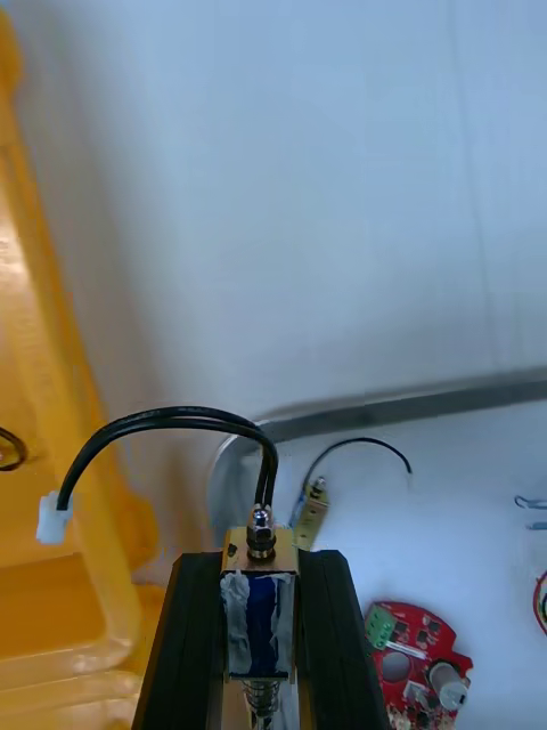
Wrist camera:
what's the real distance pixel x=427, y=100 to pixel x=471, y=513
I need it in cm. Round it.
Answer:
22
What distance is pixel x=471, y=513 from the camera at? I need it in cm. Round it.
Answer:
25
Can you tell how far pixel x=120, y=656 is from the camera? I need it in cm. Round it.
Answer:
19
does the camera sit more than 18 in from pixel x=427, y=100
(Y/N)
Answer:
N
